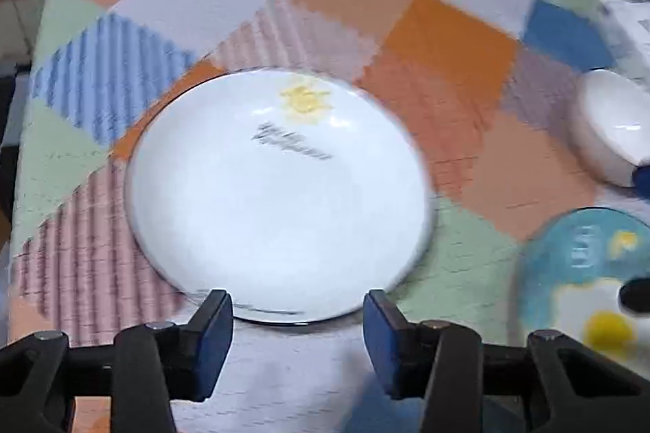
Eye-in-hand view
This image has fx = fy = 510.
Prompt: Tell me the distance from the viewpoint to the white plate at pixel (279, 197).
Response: 36.2 centimeters

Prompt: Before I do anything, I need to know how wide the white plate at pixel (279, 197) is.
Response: 20.3 centimeters

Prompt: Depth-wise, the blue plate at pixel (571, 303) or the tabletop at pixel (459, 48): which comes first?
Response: the blue plate

